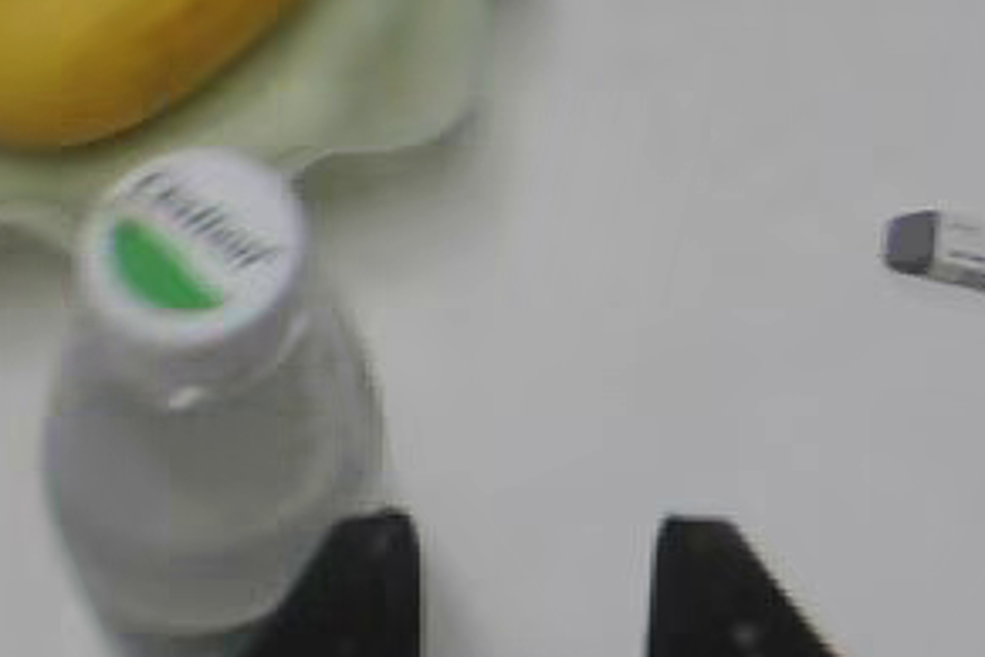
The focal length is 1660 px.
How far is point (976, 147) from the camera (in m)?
0.465
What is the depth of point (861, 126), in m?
0.465
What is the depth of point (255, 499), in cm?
27.6
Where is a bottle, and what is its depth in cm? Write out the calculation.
Position in the image: (211, 431)
Edge pixels: (44, 460), (352, 328)
Span in the image = √((352 - 44)² + (460 - 328)²) = 335 px
Physical span ≈ 5.7 cm
Depth = focal length · physical span / span in the image = 1660 · 5.7 / 335 = 28.2 cm
